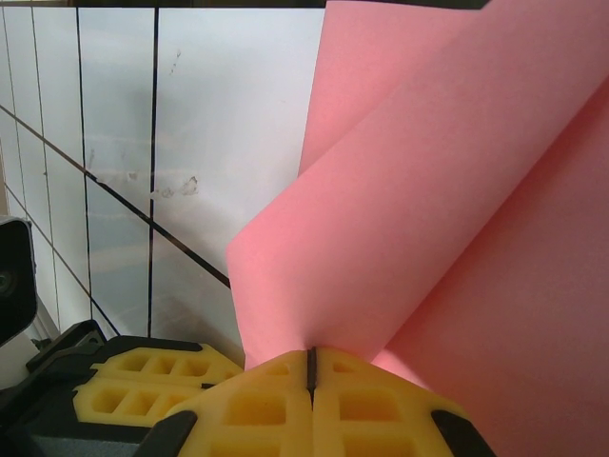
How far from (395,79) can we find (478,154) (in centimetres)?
3.1

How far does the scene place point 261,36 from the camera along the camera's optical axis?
11.7cm

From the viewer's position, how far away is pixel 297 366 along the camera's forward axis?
0.262 feet

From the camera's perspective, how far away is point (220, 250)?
0.152 meters

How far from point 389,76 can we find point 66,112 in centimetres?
25.8

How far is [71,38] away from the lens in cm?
23.2

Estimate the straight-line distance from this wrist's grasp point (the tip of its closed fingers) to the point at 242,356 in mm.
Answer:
68

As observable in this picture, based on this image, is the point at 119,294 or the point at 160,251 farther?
the point at 119,294

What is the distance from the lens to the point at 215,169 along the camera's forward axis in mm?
145

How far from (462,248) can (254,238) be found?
0.051m

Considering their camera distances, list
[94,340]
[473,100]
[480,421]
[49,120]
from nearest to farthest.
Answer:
[473,100] < [480,421] < [94,340] < [49,120]

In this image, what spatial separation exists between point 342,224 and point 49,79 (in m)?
0.300

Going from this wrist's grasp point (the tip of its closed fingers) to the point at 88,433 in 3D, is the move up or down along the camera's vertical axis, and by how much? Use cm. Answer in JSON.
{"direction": "down", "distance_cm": 2.6}

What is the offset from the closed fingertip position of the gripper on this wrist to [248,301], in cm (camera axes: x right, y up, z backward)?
(-1.8, 1.5, -1.4)

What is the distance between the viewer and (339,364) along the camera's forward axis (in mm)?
81

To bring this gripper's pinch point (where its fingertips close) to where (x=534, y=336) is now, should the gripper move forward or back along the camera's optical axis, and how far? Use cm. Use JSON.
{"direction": "back", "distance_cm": 1.7}

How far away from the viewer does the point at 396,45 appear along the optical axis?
8.7 centimetres

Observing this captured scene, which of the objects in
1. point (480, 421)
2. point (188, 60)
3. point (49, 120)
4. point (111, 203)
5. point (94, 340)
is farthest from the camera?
point (49, 120)

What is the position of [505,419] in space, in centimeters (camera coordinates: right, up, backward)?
(4.5, -4.2, -8.3)

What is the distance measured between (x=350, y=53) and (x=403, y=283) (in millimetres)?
59

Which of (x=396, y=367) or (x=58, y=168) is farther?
(x=58, y=168)

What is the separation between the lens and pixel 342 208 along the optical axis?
3.19 inches

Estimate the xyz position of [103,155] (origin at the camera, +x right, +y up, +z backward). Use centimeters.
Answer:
(-12.1, 4.6, -22.5)

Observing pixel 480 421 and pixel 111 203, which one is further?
pixel 111 203

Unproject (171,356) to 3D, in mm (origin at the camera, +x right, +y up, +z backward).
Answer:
(-52, -49, -148)

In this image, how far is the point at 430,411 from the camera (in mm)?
62

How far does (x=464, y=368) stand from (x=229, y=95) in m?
0.112
